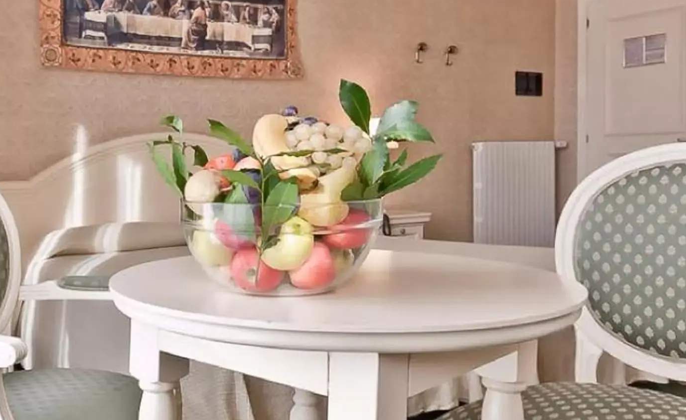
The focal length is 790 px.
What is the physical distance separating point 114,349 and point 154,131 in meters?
1.96

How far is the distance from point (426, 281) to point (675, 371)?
2.00 feet

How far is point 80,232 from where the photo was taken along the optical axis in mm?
3267

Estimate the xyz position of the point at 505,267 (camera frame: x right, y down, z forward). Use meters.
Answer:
(0.33, 0.12, 1.71)

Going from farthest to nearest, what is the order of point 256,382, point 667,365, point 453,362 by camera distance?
point 256,382 > point 667,365 > point 453,362

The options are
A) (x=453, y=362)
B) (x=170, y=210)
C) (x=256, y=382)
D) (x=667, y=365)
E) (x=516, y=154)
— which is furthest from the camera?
(x=516, y=154)

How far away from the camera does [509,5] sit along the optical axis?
250 inches

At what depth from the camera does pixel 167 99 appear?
437 cm

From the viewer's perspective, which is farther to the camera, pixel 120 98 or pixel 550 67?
pixel 550 67

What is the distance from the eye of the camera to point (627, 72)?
6.25 meters

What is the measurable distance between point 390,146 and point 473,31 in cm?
481

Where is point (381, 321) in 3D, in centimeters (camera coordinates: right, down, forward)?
(5, 15, 111)

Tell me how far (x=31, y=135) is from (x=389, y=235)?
2.16m

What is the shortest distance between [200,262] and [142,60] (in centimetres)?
316

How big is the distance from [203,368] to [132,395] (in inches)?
27.7

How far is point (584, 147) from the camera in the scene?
655 cm

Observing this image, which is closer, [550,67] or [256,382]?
[256,382]

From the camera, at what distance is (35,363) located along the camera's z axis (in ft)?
8.62

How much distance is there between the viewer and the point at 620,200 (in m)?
1.88

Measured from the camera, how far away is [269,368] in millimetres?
1177

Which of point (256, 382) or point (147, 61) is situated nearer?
point (256, 382)

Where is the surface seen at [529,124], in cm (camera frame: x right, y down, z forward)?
(144, -68, 656)

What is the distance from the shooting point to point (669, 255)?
1.80 m
